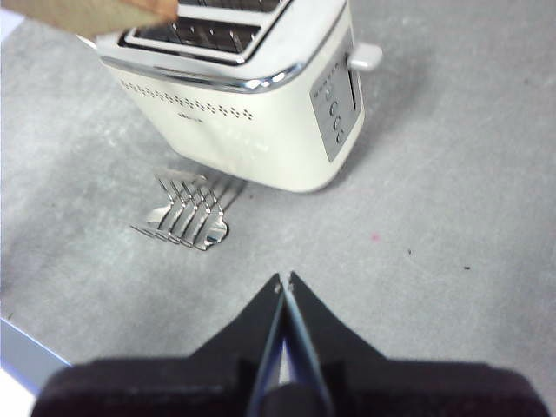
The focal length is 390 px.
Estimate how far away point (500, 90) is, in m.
0.460
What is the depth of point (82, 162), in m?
0.593
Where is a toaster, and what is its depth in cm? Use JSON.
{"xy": [248, 84], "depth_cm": 31.1}
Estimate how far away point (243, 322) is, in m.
0.093
